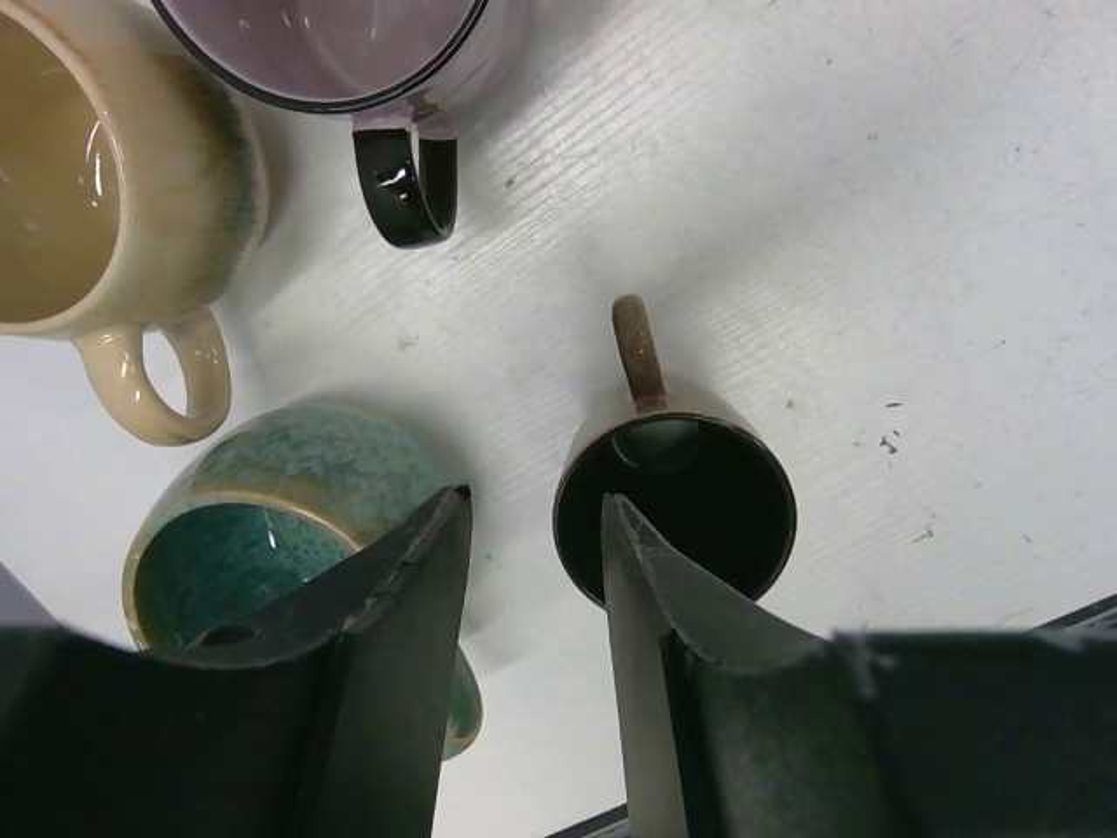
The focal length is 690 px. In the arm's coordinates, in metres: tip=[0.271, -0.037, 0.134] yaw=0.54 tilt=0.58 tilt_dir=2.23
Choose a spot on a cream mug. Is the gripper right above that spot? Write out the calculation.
Cream mug: pixel (133, 187)
Going straight down, the gripper lands at: (571, 375)
Error right in the image: about -0.103 m
Error up in the image: about 0.067 m
Image right, in the arm's axes = (cos(yaw), sin(yaw)) = (cos(0.54), sin(0.54)) = (0.858, 0.514)
Image up, in the arm's axes = (-sin(yaw), cos(yaw)) = (-0.514, 0.858)
Move = error right * image right + error up * image up = -0.103 * (0.858, 0.514) + 0.067 * (-0.514, 0.858) = (-0.123, 0.005) m
Goal = tip + move = (0.271, -0.037) + (-0.123, 0.005) = (0.148, -0.032) m
Length of the move = sqrt((-0.123)^2 + 0.005^2) = 0.123 m
Lined up (within 0.02 m)? 0.123 >= 0.02, so no
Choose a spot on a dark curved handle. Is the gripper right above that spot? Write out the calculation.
Dark curved handle: pixel (412, 199)
Going straight down, the gripper lands at: (571, 375)
Error right in the image: about -0.036 m
Error up in the image: about 0.064 m
Image right, in the arm's axes = (cos(yaw), sin(yaw)) = (cos(0.54), sin(0.54)) = (0.858, 0.514)
Image up, in the arm's axes = (-sin(yaw), cos(yaw)) = (-0.514, 0.858)
Move = error right * image right + error up * image up = -0.036 * (0.858, 0.514) + 0.064 * (-0.514, 0.858) = (-0.064, 0.036) m
Goal = tip + move = (0.271, -0.037) + (-0.064, 0.036) = (0.207, -0.001) m
Length of the move = sqrt((-0.064)^2 + 0.036^2) = 0.073 m
Lined up (within 0.02 m)? 0.073 >= 0.02, so no
